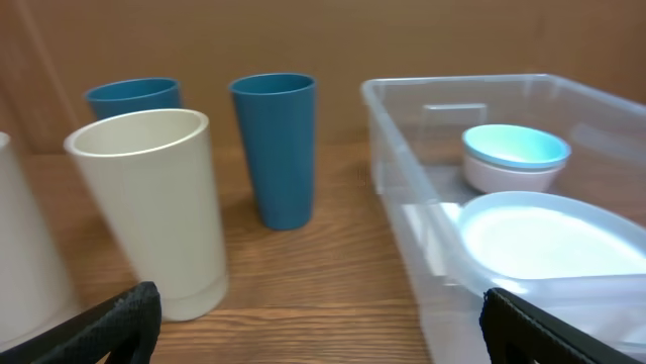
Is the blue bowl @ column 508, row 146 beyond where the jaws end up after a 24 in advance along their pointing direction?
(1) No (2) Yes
1
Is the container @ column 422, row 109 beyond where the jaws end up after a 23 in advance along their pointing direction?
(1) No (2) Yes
1
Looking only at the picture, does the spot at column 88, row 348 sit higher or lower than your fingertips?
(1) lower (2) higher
1
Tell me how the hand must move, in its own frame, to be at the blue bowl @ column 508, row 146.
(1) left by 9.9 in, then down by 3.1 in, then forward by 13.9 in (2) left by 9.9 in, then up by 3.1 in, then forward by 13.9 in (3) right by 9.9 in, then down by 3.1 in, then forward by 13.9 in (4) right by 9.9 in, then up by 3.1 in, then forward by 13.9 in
3
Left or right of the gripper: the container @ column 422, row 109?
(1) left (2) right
2
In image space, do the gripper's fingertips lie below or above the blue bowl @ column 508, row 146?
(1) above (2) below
2
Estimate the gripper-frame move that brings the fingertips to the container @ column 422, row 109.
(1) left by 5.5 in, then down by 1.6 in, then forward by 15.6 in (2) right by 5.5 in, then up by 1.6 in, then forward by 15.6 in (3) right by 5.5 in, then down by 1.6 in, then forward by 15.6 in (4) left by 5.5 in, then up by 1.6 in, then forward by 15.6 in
3
